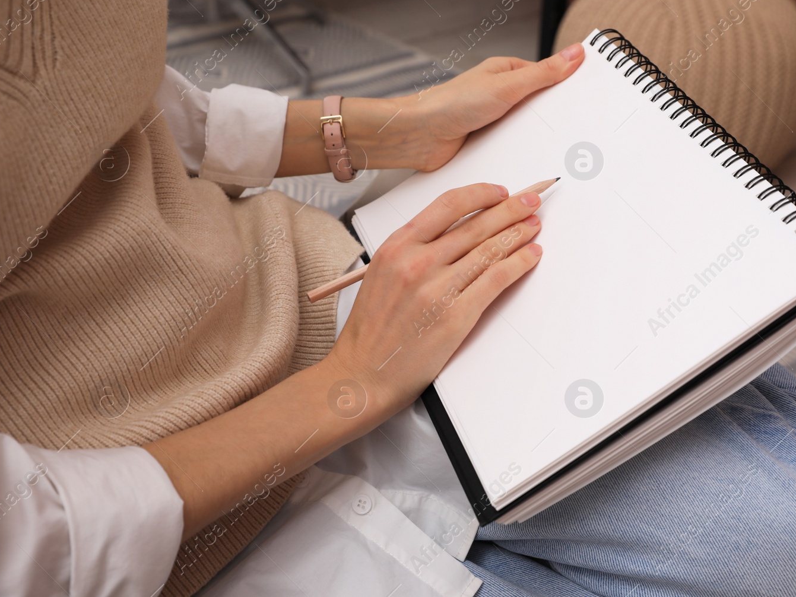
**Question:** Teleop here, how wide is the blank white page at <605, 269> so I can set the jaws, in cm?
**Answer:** The blank white page at <605, 269>: about 22 centimetres.

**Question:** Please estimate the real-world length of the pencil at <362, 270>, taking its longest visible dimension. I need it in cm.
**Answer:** 17 centimetres.

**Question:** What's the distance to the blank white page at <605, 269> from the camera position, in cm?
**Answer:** I'd estimate 52 centimetres.

